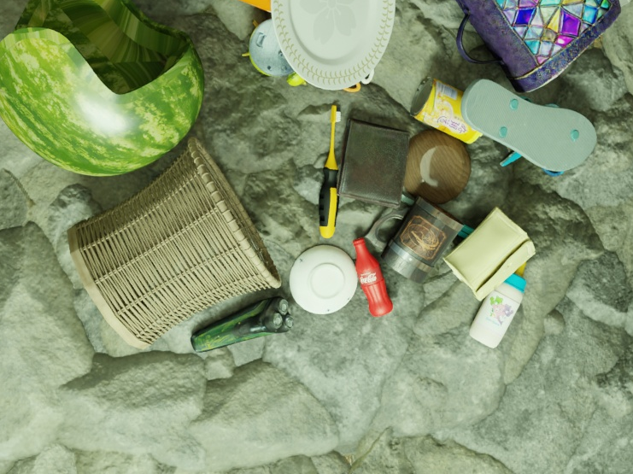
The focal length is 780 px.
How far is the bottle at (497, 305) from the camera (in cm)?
121.4
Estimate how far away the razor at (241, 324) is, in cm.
112.4
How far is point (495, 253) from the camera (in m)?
1.129
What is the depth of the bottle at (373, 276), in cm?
117.5
